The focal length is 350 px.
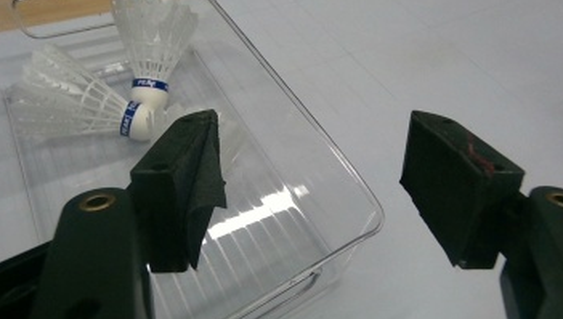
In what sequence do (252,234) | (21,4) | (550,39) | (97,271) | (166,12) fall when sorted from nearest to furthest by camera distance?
1. (97,271)
2. (252,234)
3. (166,12)
4. (21,4)
5. (550,39)

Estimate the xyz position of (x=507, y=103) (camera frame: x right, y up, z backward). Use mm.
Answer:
(220, 55, -327)

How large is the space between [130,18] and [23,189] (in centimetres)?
13.3

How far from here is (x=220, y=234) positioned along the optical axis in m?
0.222

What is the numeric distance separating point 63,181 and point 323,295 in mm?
183

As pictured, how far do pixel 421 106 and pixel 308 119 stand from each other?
0.557ft

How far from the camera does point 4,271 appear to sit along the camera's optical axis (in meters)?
0.063

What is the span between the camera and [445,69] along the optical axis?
34.7cm

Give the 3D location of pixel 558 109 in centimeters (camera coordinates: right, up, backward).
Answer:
(27.4, 4.9, -33.0)

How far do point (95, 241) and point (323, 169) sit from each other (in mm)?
207

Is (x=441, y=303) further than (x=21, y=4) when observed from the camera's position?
No

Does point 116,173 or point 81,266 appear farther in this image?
point 116,173

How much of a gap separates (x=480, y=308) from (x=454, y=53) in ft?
0.872

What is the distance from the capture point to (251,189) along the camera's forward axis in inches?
9.58

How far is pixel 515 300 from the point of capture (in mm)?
71

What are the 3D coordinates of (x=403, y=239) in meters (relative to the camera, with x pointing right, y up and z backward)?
(0.083, -0.054, -0.232)

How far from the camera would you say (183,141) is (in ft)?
0.292

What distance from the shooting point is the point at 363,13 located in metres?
0.392

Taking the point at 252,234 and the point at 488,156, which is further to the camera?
the point at 252,234

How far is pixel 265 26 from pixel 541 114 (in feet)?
0.935

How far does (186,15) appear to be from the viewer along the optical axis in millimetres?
258

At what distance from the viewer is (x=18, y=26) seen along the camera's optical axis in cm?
35.1

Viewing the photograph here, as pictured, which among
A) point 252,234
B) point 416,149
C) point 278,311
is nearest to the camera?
point 416,149
